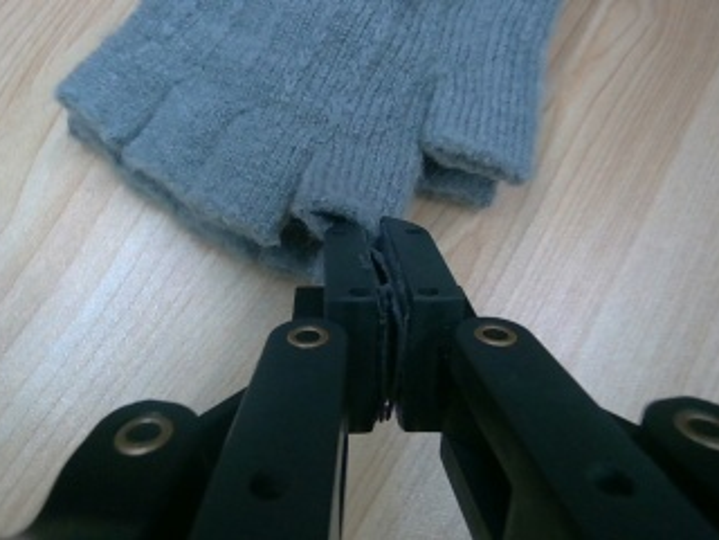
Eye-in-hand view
the glove at column 313, row 102 observed depth - 132 millimeters
point-to-point distance the glove at column 313, row 102–pixel column 708, row 437 - 112 millimeters
closer: pixel column 520, row 192 or pixel column 508, row 336 - Pixel column 508, row 336
measured depth of pixel column 538, row 95 - 141 millimeters
